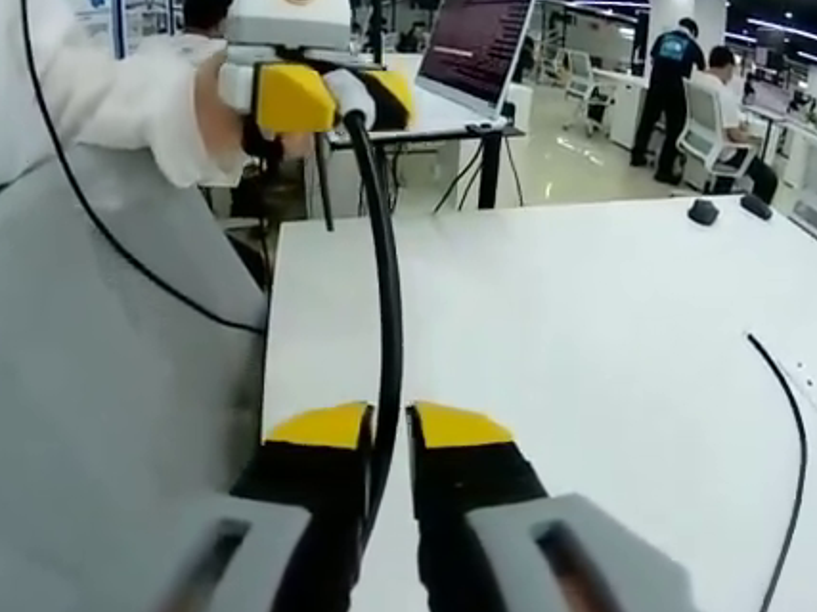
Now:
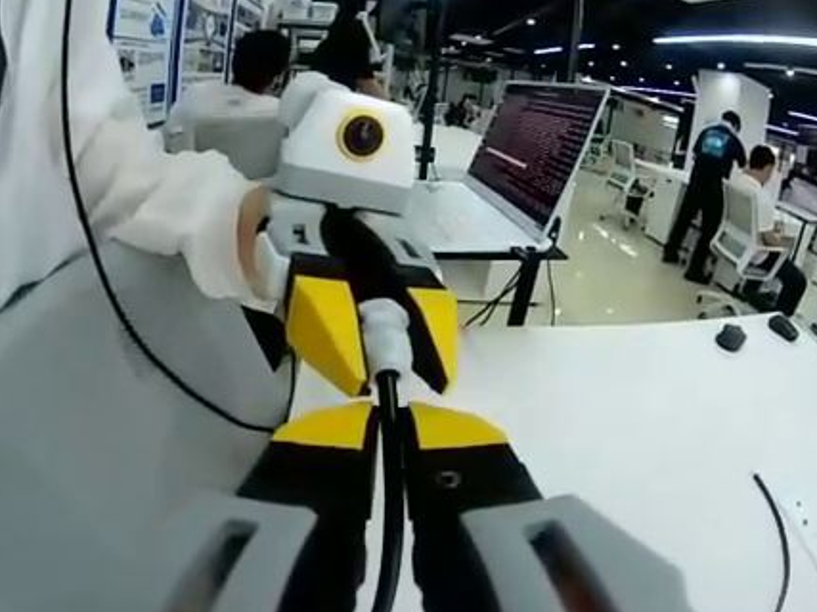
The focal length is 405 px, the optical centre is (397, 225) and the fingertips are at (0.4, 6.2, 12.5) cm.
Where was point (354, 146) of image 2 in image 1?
out of view
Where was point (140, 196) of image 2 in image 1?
[99, 96]
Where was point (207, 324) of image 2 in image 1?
[177, 220]
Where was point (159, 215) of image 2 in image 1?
[120, 109]
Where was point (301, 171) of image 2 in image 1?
[248, 20]
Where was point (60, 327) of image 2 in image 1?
[32, 228]
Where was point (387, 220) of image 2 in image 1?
[332, 53]
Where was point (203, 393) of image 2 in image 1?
[179, 287]
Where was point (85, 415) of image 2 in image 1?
[61, 313]
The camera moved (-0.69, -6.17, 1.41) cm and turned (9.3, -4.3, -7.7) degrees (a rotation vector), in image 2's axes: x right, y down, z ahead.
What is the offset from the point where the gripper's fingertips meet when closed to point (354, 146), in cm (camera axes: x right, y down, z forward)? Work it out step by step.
In image 1: out of view, so can't triangulate
Depth by eye ~ 20.9 cm
Right of the camera = (x - centre x) * depth / focal length = (354 - 397) * 20.9 / 405 = -2.2 cm
Down from the camera = (y - centre y) * depth / focal length = (146 - 225) * 20.9 / 405 = -4.1 cm
From the fingertips = (right, down, depth) - fingertips = (-2.2, -4.1, 20.9) - (0.4, 6.2, 12.5) = (-2.6, -10.3, 8.4) cm
Would the fingertips close on that exact spot? no
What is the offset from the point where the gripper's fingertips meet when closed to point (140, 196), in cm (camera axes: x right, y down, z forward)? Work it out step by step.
In image 1: (99, 96)
Lens distortion: too large to triangulate
Depth by eye ~ 25.3 cm
Right of the camera ~ -18.8 cm
Down from the camera ~ -2.2 cm
From the fingertips = (right, down, depth) - fingertips = (-18.8, -2.2, 25.3) - (0.4, 6.2, 12.5) = (-19.2, -8.4, 12.8) cm
Would the fingertips close on that exact spot? no
